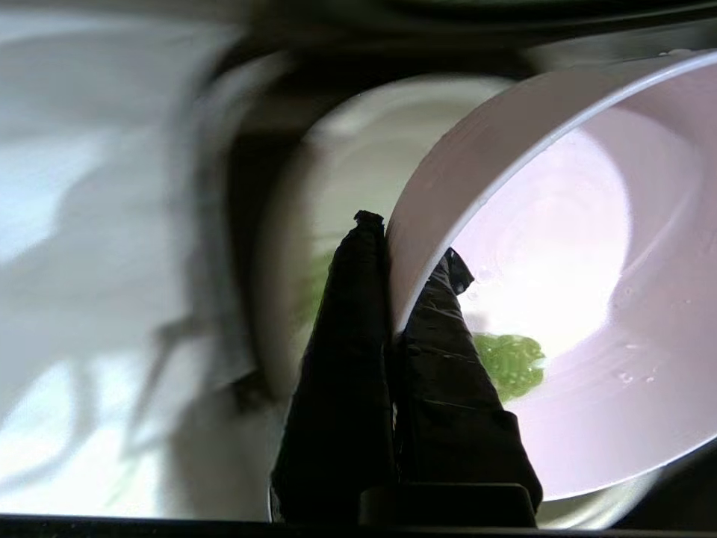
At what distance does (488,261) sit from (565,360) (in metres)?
0.049

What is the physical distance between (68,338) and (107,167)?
117 millimetres

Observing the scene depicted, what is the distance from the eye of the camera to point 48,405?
0.290 metres

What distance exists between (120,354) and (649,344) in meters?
0.294

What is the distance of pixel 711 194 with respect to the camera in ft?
0.489

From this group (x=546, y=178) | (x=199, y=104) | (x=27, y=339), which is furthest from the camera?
(x=199, y=104)

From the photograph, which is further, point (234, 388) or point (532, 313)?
point (234, 388)

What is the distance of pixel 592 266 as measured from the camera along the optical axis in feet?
0.550

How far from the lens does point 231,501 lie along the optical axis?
1.045 ft

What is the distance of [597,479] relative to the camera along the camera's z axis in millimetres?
158

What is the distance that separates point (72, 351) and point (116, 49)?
0.212 metres

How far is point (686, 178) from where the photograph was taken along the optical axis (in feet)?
0.490

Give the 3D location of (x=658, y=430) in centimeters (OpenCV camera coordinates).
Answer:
(9.5, 5.1, 15.9)

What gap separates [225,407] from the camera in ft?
1.089

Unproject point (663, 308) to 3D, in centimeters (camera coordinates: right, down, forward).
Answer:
(10.0, 1.3, 16.6)

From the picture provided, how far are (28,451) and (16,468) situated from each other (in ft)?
0.033

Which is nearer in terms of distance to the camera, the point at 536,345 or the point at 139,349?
the point at 536,345

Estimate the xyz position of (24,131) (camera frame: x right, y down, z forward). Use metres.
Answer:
(-0.217, -0.089, 0.309)

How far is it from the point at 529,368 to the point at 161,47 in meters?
0.340

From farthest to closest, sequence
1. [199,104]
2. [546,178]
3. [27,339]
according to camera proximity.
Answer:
1. [199,104]
2. [27,339]
3. [546,178]

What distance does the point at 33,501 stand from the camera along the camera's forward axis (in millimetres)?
275

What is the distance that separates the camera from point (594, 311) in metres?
0.176

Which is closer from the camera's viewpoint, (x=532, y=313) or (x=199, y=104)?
(x=532, y=313)
